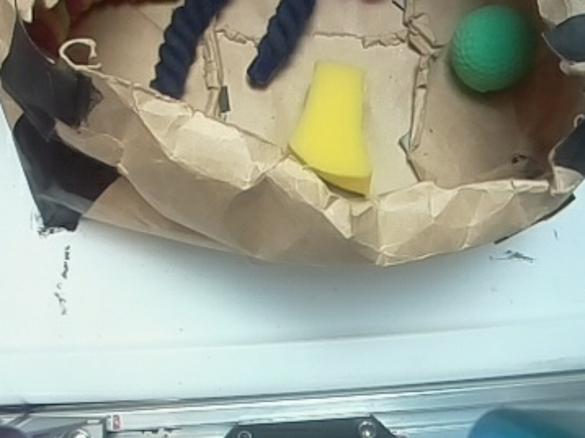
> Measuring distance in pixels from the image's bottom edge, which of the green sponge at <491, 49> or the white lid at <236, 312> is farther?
the green sponge
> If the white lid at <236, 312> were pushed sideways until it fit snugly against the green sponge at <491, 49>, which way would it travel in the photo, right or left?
right
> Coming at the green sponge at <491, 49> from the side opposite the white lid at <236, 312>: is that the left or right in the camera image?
right
